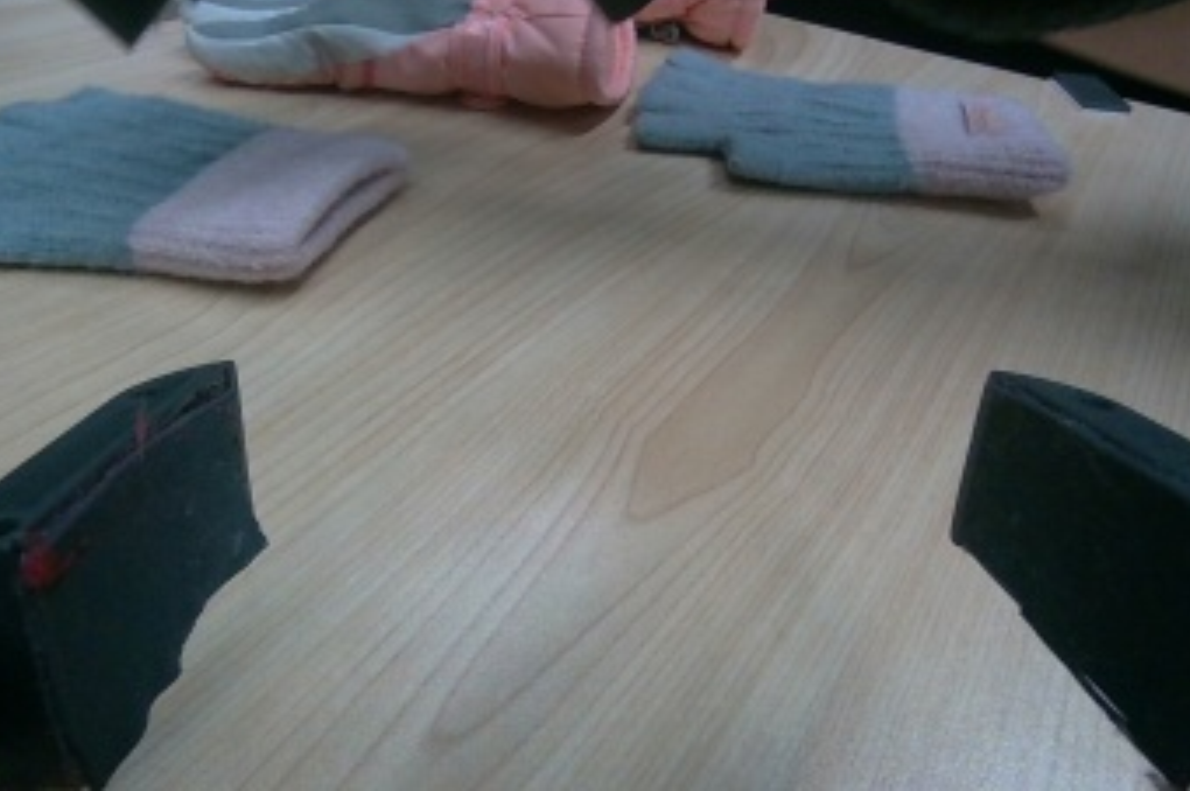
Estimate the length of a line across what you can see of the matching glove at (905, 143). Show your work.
True size ≈ 15.7 cm
Endpoints: (637, 104), (1070, 167)
Size in pixels = √((1070 - 637)² + (167 - 104)²) = 438 px
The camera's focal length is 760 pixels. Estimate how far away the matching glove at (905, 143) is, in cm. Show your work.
Depth = focal length · true size / size in pixels = 760 · 15.7 / 438 = 27.2 cm
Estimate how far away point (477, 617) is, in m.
0.14
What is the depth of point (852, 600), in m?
0.15
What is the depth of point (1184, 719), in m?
0.06
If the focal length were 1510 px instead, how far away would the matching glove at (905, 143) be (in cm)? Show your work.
Depth = focal length · true size / size in pixels = 1510 · 15.7 / 438 = 54.1 cm
